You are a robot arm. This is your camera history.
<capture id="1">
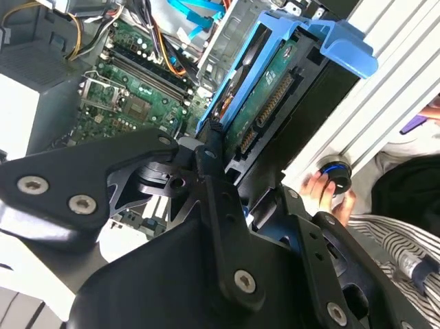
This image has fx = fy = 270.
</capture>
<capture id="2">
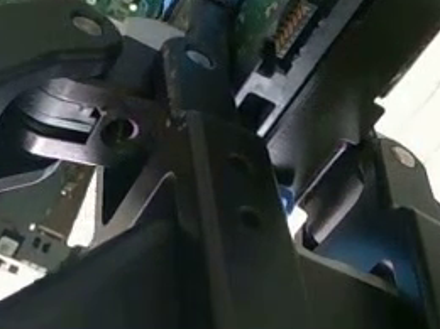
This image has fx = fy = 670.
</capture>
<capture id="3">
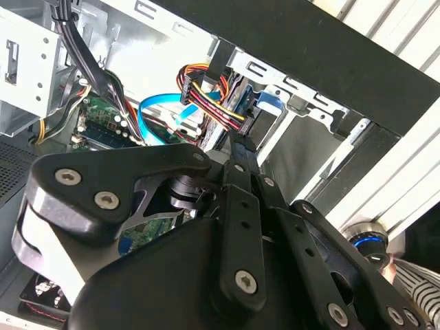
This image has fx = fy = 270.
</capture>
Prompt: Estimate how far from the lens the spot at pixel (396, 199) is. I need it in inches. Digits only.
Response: 16.4

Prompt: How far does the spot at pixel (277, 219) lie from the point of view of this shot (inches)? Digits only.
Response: 3.9

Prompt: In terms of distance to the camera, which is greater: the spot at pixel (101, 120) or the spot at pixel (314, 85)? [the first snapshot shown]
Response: spot at pixel (101, 120)

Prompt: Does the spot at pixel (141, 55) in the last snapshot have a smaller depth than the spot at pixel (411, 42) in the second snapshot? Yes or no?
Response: No

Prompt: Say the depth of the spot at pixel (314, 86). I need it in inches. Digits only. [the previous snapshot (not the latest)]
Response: 5.0

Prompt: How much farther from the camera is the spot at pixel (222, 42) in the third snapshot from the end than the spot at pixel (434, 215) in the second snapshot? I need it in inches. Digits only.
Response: 7.4

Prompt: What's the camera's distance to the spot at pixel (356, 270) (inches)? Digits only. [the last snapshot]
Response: 3.7

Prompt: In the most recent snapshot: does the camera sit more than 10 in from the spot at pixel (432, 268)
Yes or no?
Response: Yes

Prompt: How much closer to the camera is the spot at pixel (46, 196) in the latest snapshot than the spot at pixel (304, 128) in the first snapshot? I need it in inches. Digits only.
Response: 2.1

